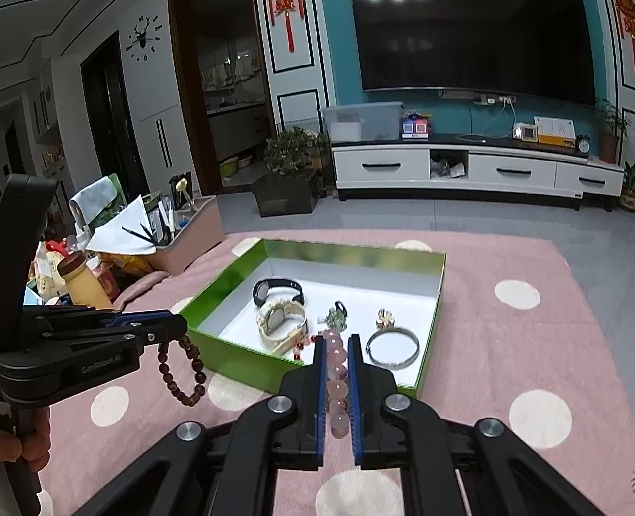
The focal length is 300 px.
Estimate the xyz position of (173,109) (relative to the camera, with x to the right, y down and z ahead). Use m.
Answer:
(-1.366, -1.386, 2.365)

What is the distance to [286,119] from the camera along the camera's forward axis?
6.923ft

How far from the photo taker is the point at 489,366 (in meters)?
0.275

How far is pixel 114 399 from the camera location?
30.5cm

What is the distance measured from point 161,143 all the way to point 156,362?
292.7cm

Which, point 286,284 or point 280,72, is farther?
point 280,72

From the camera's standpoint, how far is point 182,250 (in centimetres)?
57.3

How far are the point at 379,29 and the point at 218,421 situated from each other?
2.146 meters

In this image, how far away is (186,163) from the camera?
8.687 feet

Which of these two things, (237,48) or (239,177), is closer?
(239,177)

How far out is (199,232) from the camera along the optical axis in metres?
0.606

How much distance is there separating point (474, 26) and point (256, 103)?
2948 mm

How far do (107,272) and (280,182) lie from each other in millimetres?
1450

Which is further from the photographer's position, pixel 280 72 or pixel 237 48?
pixel 237 48

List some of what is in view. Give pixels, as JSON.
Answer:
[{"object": "pink bead bracelet", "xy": [337, 391]}]

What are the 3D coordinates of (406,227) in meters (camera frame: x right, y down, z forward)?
(0.473, -0.164, 1.569)

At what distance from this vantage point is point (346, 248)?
0.409 meters

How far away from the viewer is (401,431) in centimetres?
6.5
